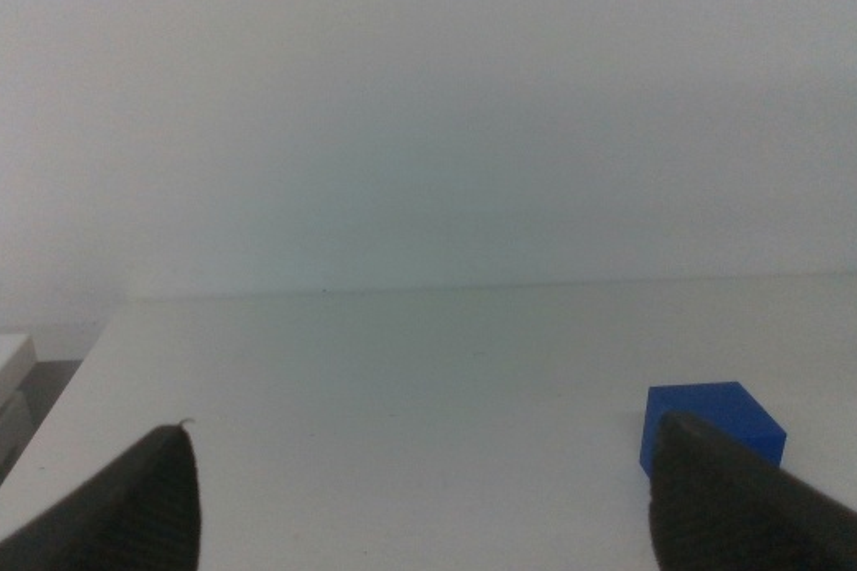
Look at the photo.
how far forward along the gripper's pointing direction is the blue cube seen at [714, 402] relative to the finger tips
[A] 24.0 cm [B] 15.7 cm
[A]
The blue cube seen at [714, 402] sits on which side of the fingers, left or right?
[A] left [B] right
[B]
